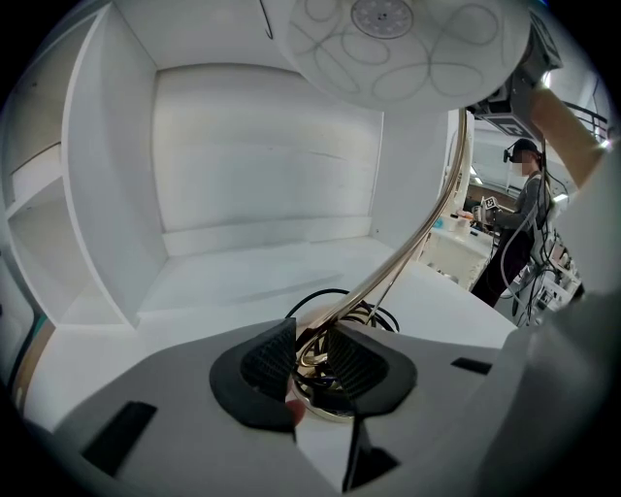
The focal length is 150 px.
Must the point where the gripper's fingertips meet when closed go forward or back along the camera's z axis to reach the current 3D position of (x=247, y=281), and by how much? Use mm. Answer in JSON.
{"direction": "forward", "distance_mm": 169}

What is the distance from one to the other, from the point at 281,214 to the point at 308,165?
160 mm

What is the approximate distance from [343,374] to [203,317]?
0.723 ft

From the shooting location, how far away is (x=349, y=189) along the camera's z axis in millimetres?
476

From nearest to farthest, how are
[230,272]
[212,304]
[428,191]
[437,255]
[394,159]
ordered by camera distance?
[212,304], [230,272], [428,191], [394,159], [437,255]

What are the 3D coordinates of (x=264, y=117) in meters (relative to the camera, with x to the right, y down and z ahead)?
(-0.119, -0.329, 0.286)

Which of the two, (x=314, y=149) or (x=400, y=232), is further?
(x=400, y=232)

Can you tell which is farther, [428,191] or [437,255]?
[437,255]

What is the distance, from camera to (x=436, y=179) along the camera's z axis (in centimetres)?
31.0

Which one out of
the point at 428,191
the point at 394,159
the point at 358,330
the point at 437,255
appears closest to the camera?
the point at 358,330

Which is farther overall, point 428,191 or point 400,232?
point 400,232

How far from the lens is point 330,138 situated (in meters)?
0.374

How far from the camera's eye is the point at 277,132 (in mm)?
315

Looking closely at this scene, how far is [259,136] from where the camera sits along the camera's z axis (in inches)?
11.95

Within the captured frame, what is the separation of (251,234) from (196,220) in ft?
0.505

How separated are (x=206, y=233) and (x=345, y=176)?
0.453 meters

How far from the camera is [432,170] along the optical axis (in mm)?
313

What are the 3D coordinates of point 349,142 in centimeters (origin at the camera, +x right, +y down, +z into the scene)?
(12.2, -34.2, 40.1)

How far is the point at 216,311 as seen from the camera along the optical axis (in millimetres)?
205

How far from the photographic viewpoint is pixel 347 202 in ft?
1.623

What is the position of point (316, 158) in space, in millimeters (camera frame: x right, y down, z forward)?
(15, -263, 387)

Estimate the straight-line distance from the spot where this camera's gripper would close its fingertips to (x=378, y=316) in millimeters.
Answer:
166

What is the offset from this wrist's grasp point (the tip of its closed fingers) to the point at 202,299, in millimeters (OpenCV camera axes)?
(-204, 38, 109)

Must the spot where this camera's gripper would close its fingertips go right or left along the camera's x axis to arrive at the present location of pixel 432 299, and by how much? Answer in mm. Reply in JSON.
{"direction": "right", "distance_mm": 259}

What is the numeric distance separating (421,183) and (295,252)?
423 millimetres

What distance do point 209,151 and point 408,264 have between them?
61.8 cm

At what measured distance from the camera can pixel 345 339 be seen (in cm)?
8.3
